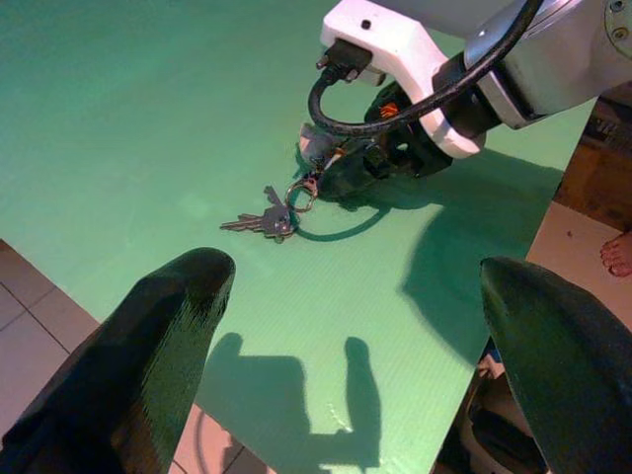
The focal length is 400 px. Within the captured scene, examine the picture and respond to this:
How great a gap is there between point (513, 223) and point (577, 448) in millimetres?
233

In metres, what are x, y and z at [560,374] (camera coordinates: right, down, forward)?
(0.042, 0.024, 0.070)

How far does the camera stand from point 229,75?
0.360 metres

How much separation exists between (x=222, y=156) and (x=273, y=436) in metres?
0.196

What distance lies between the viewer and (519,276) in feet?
0.278

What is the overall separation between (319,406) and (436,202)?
0.159 metres

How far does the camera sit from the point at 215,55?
1.243 ft

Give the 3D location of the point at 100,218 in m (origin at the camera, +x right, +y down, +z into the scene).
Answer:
(-0.145, -0.014, 0.261)

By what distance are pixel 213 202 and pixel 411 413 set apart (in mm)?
177

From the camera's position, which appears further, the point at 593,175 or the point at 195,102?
the point at 593,175

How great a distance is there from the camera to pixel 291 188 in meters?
0.276

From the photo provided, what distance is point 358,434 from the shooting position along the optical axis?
0.638 feet

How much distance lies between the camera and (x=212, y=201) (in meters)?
0.272

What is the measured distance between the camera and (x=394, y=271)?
0.247 meters

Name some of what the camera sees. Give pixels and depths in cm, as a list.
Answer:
- keys (261, 222): 26.0 cm

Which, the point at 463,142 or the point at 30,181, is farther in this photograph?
the point at 30,181

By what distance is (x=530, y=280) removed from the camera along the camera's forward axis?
0.081m

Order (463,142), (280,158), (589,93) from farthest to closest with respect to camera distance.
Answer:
(280,158) → (463,142) → (589,93)
